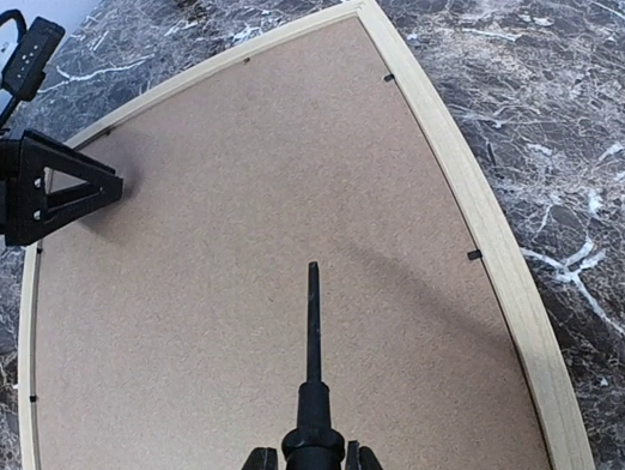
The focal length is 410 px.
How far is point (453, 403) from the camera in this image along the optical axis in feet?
0.551

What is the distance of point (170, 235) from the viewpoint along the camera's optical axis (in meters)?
0.255

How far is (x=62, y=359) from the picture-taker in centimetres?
25.0

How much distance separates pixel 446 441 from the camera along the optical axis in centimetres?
16.2

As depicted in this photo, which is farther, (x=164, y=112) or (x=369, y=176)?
(x=164, y=112)

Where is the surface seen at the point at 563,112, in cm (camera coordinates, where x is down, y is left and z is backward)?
(-8.1, -16.2, -22.5)

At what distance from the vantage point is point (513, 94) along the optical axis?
0.241m

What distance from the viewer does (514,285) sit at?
176 mm

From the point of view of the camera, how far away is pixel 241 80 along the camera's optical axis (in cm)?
29.4

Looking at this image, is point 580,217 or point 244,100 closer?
point 580,217

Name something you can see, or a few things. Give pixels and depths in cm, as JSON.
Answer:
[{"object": "screwdriver", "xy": [313, 363], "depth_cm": 11.5}]

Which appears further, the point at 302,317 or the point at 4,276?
the point at 4,276

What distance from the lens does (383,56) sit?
0.856ft

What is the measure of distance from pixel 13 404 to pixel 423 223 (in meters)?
0.351

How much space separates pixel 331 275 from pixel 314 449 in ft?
0.425

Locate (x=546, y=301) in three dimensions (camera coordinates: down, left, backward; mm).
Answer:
(33, -121, -186)

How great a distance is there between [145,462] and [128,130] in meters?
0.259

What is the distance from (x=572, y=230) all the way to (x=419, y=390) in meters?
0.121
